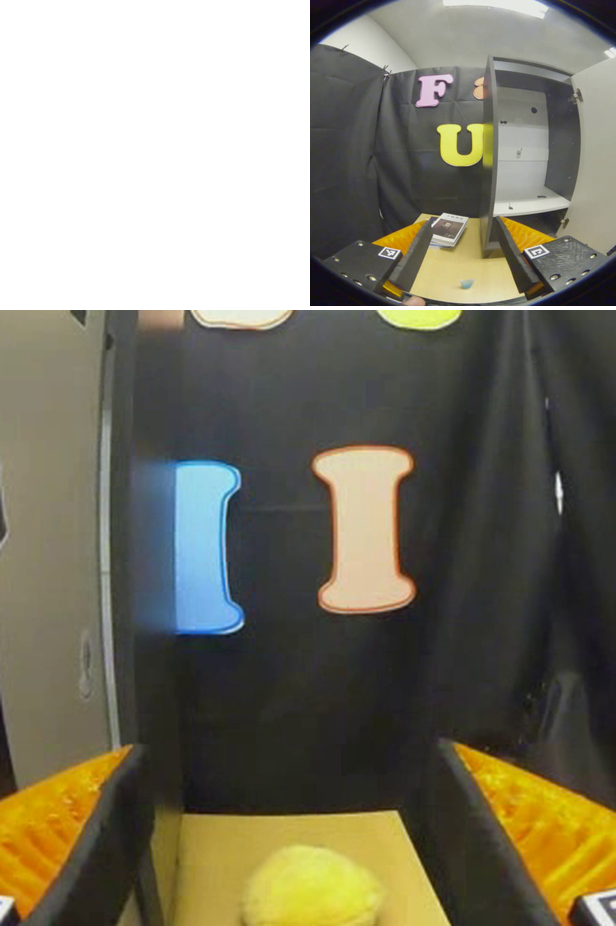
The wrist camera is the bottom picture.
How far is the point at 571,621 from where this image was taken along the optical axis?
0.930 m

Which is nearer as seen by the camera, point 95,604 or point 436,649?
point 95,604

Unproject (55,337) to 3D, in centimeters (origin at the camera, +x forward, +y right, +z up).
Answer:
(26.1, -13.4, 16.1)

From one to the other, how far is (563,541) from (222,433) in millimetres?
593

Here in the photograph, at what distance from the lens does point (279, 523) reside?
947mm

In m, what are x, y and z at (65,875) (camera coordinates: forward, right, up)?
(0.094, -0.042, -0.056)

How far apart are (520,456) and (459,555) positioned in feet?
0.709

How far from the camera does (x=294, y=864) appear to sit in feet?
2.234

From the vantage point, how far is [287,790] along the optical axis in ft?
3.459

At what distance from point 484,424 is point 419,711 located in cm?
57.9

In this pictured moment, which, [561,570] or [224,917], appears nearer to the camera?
[224,917]

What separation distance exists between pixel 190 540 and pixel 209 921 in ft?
2.065

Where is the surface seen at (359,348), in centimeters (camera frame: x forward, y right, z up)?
(89.2, 8.8, 49.7)

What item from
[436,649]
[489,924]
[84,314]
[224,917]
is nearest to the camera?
[489,924]

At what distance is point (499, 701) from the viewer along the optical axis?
100.2 centimetres

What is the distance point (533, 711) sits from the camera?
0.989 metres

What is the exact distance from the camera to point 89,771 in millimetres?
144

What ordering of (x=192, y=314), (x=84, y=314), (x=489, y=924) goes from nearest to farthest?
(x=489, y=924)
(x=84, y=314)
(x=192, y=314)

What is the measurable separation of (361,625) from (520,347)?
0.616m

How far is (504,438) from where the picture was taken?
93.3 cm

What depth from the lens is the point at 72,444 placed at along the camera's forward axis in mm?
323

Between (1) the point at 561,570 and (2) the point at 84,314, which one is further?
(1) the point at 561,570

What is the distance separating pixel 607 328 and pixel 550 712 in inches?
27.94
